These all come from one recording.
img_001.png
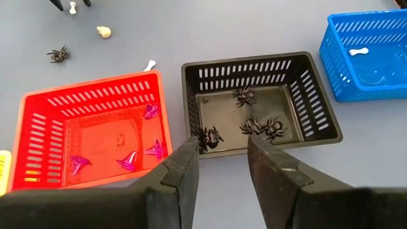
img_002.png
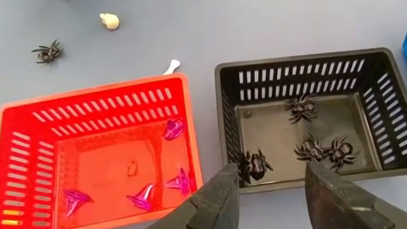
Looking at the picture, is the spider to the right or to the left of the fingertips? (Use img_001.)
left

